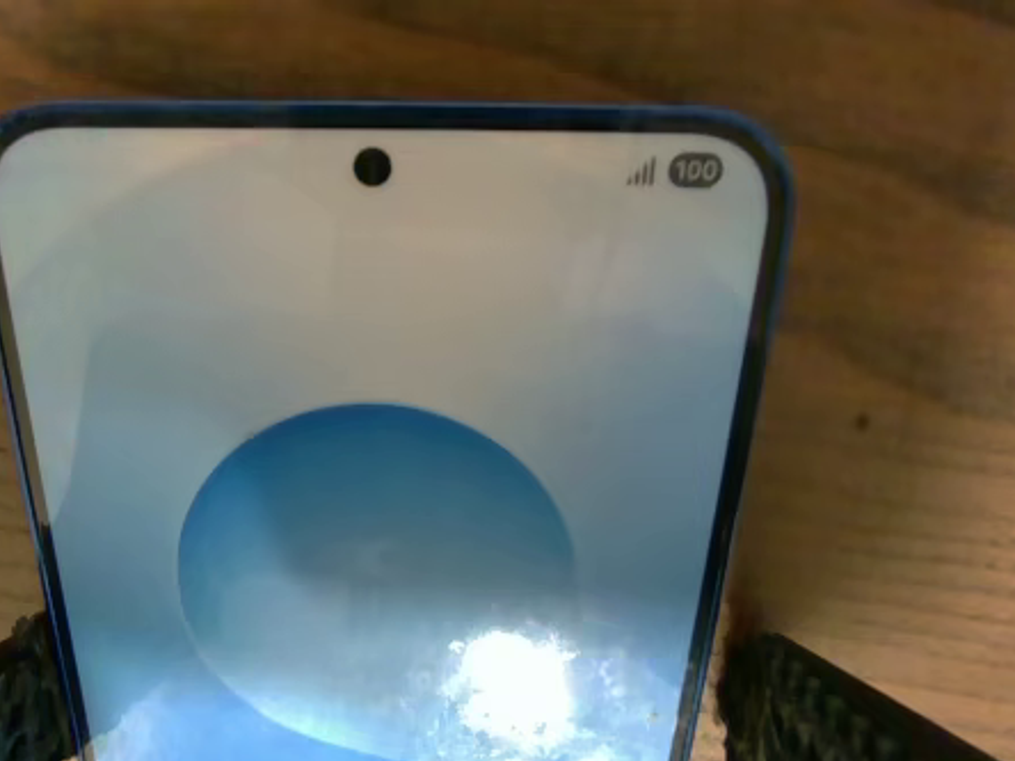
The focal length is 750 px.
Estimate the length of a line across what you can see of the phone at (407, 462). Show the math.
Actual size ~ 7.6 cm
Edges: (19, 462), (744, 462)
Apparent size = 744 - 19 = 725 px
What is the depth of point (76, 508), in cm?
7.9
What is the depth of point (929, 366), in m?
0.08
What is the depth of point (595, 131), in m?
0.06
